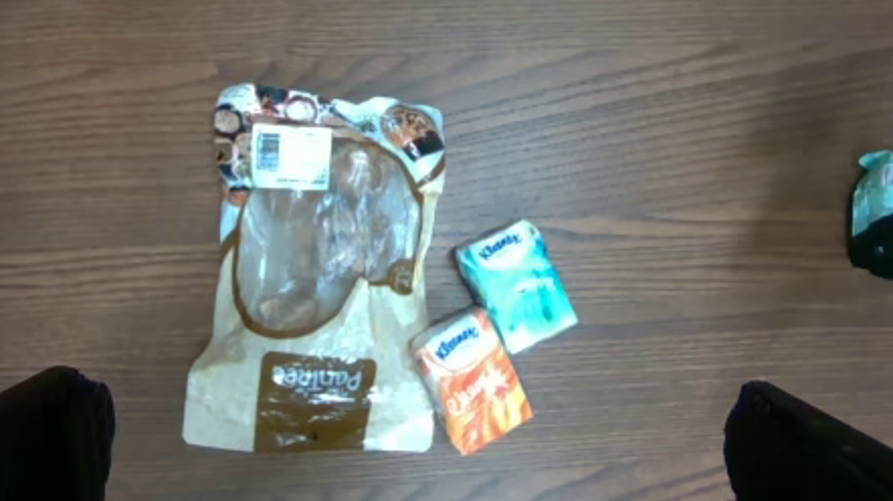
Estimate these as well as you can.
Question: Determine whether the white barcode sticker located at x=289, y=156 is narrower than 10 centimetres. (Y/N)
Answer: Y

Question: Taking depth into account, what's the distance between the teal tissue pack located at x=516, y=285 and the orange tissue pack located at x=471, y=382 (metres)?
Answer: Just about 0.065 metres.

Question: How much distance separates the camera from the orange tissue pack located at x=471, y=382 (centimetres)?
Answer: The camera is 39.9 centimetres from the orange tissue pack located at x=471, y=382.

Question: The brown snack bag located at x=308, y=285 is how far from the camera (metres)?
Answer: About 0.410 metres.

